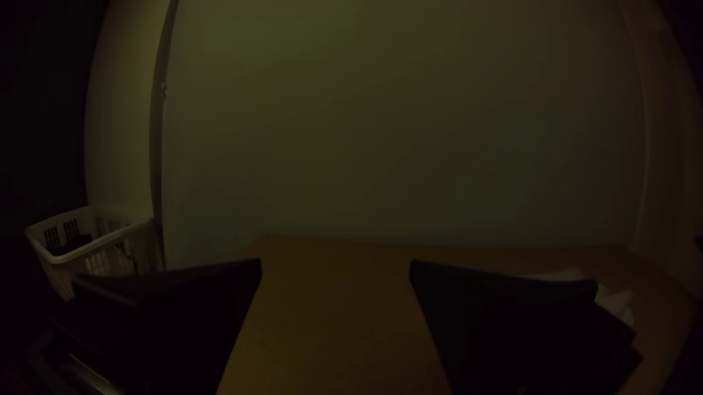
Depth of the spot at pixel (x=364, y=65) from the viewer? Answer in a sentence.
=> The distance between the lens and the spot at pixel (x=364, y=65) is 49.9cm.
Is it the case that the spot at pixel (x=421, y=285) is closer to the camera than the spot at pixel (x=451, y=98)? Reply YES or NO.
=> YES.
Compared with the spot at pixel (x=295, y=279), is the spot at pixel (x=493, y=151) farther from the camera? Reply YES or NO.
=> YES.
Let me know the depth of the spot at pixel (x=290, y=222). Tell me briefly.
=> The depth of the spot at pixel (x=290, y=222) is 60.4cm.
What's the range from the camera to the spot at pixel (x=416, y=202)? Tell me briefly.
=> The spot at pixel (x=416, y=202) sits 56.3cm from the camera.
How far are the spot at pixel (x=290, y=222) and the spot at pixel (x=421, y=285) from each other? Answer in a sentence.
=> Measured point to point, the spot at pixel (x=290, y=222) and the spot at pixel (x=421, y=285) are 53.2cm apart.
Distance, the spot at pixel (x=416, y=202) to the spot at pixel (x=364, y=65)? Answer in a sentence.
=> The vector from the spot at pixel (x=416, y=202) to the spot at pixel (x=364, y=65) has a length of 33.3cm.
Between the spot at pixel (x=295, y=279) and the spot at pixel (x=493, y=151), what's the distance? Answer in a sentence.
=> A straight line from the spot at pixel (x=295, y=279) to the spot at pixel (x=493, y=151) would be 52.0cm long.
